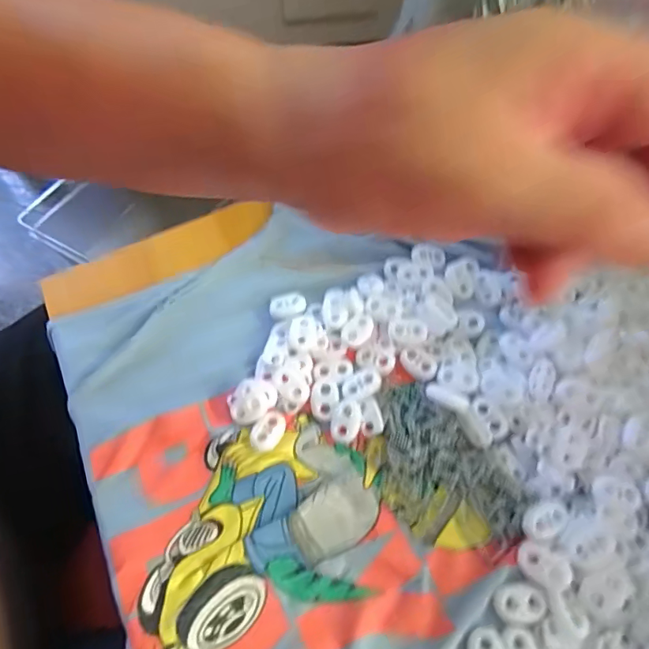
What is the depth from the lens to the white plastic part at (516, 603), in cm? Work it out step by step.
Edges: (492, 603), (547, 604)
Actual size parallel to the image plane ≈ 2.4 cm
Size in pixels = √((547 − 492)² + (604 − 603)²) = 55 px
Focal length ≈ 450 px
Depth = focal length × actual size ÷ size in pixels = 450 × 2.4 ÷ 55 = 19.6 cm
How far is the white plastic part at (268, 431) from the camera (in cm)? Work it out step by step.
Edges: (281, 413), (254, 449)
Actual size parallel to the image plane ≈ 2.3 cm
Size in pixels = √((281 − 254)² + (449 − 413)²) = 45 px
Depth = focal length × actual size ÷ size in pixels = 450 × 2.3 ÷ 45 = 23.0 cm
